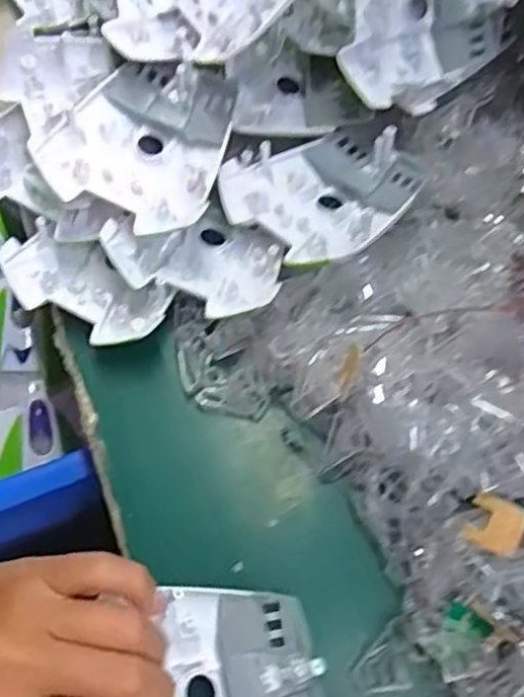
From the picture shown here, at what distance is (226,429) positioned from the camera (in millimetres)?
379

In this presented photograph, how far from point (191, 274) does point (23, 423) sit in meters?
0.252

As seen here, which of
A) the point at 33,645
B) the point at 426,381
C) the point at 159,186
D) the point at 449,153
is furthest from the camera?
the point at 449,153

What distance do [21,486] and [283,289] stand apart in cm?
20.6

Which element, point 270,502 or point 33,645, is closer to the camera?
point 33,645

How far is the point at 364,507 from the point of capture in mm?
357

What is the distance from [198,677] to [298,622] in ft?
0.182

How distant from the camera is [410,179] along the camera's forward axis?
0.400 meters

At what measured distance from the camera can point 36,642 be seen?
250 millimetres

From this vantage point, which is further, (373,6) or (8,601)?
(373,6)

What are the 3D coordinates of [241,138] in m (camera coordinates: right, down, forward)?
(-0.013, -0.130, 0.408)

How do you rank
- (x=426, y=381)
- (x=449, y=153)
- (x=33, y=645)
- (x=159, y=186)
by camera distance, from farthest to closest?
(x=449, y=153), (x=159, y=186), (x=426, y=381), (x=33, y=645)

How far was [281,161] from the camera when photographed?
16.07 inches

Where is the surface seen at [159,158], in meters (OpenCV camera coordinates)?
(-0.060, -0.112, 0.385)

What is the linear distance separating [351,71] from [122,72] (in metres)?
0.135

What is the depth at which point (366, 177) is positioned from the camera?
1.331ft

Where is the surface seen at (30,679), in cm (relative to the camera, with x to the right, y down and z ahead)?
(-8.5, 12.1, 24.5)

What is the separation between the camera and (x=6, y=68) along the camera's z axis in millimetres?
373

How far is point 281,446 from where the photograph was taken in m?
0.377

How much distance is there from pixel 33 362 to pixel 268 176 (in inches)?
11.25

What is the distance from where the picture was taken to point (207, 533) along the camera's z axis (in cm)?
36.9

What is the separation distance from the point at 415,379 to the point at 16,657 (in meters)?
0.216

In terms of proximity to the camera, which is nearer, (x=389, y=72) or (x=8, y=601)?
(x=8, y=601)
